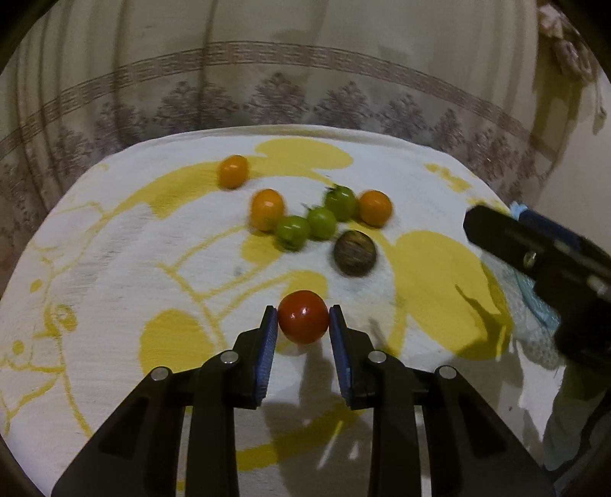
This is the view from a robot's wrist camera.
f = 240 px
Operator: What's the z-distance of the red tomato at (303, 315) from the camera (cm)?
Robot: 11.6 centimeters
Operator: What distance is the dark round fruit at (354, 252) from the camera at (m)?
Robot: 0.181 meters
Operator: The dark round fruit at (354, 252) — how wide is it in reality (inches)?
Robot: 1.5 inches
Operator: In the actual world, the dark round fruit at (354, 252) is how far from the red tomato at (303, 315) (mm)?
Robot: 83 millimeters
